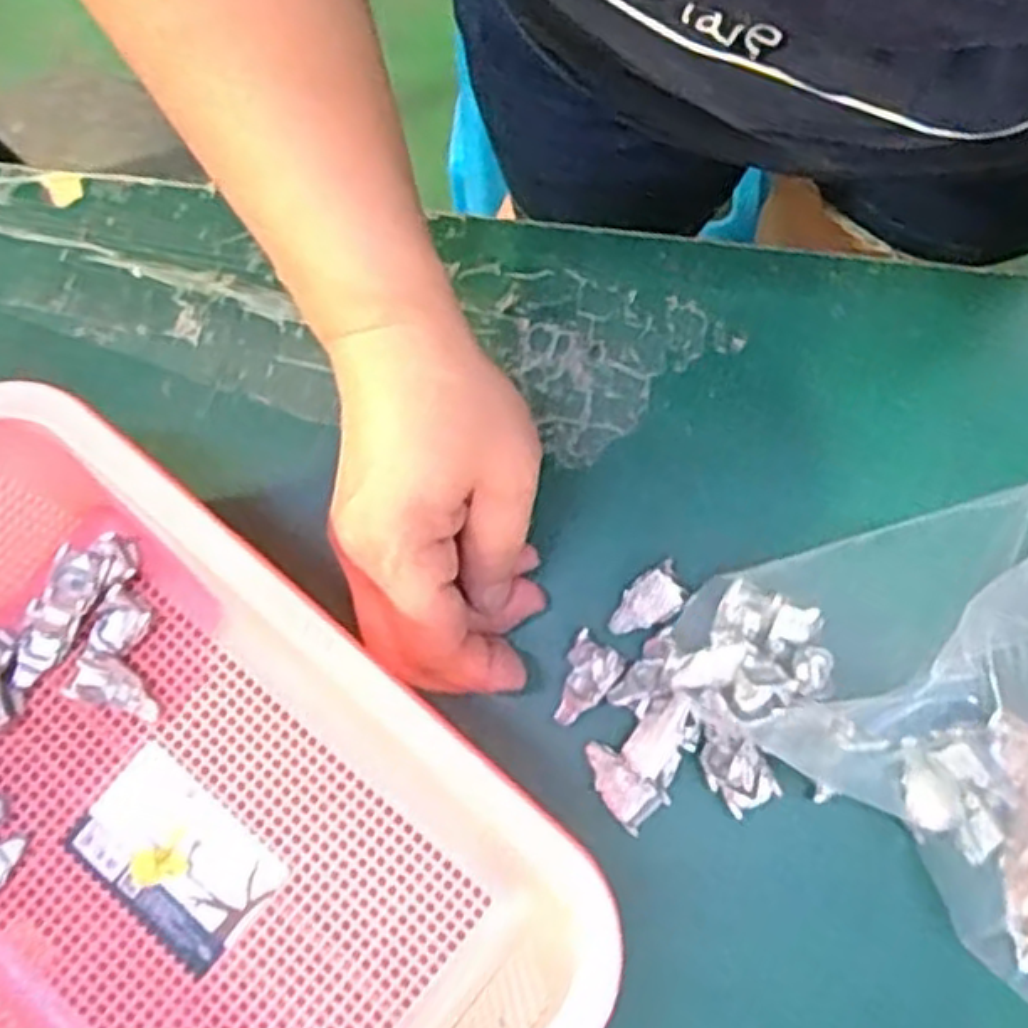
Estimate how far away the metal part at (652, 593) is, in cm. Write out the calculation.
Endpoints: (607, 628), (684, 587)
Actual span ≈ 3.1 cm
Span in the image = √((684 - 607)² + (628 - 587)²) = 87 px
Focal length ≈ 1010 px
Distance from the camera = focal length × actual span / span in the image = 1010 × 3.1 / 87 = 36.0 cm
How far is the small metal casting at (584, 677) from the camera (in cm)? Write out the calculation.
Endpoints: (608, 646), (556, 722)
Actual span ≈ 3.2 cm
Span in the image = √((608 - 556)² + (722 - 646)²) = 92 px
Distance from the camera = focal length × actual span / span in the image = 1010 × 3.2 / 92 = 35.1 cm
